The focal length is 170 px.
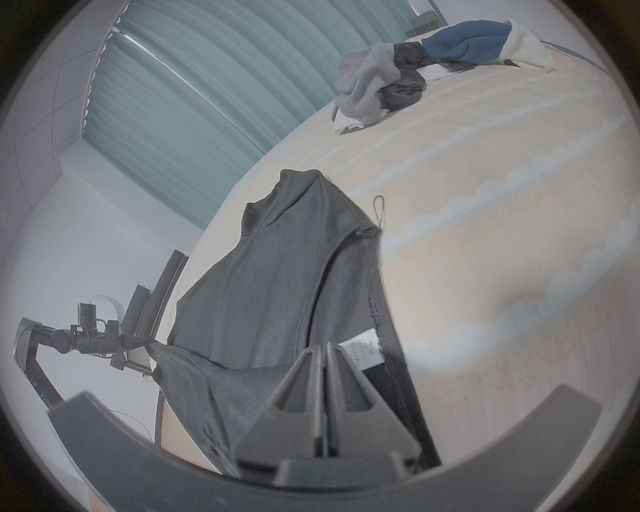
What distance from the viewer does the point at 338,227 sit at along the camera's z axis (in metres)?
0.146

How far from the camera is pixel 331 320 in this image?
111 millimetres

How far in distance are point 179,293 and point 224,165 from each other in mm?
1462

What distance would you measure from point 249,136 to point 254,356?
170.2 cm

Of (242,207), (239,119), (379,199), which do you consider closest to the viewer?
(379,199)

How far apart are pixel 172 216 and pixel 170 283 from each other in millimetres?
930

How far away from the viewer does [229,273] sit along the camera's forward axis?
26.5cm

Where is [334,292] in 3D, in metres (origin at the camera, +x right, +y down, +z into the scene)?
(0.011, 0.026, 0.121)

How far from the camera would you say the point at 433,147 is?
0.131m

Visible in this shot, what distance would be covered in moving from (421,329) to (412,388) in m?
0.030

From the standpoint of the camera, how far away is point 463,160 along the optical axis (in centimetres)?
10.4

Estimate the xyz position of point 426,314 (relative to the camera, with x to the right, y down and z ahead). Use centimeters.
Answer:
(5.6, 3.1, 7.9)

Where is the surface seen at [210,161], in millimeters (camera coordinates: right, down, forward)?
(-1119, -969, 1452)

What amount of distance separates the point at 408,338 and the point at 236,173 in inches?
77.19

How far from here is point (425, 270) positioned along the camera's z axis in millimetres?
91

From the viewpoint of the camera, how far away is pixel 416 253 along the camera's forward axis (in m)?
0.100

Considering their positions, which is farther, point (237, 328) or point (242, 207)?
point (242, 207)

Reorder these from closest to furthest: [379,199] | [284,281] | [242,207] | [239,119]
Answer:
1. [379,199]
2. [284,281]
3. [242,207]
4. [239,119]

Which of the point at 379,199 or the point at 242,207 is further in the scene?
the point at 242,207

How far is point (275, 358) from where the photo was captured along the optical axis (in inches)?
4.74

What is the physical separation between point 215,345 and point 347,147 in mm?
350

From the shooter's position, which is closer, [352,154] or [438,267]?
[438,267]

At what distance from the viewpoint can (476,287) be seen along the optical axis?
0.068 m
